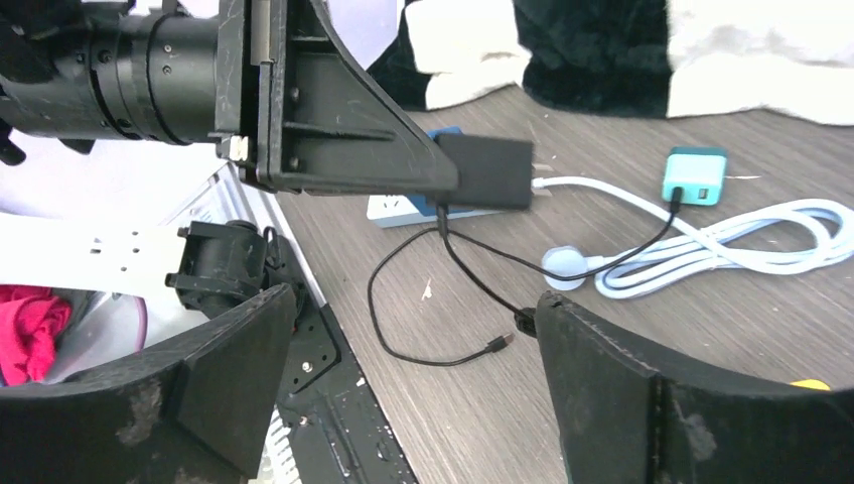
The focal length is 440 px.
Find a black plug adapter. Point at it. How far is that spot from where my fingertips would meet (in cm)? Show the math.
Where the fingertips would meet: pixel (412, 300), depth ≈ 14.9 cm
Black plug adapter: pixel (493, 160), depth ≈ 20.8 cm
Ahead = object depth − fingertip depth = 20.8 − 14.9 = 5.9 cm
Right of the fingertips ≈ 3.7 cm
Down from the fingertips ≈ -5.9 cm
Straight-line distance = √(ahead² + right² + down²) = √(5.9² + 3.7² + (-5.9)²) = 9.1 cm
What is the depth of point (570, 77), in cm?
44.7
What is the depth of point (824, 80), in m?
0.332
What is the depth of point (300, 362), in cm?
46.3
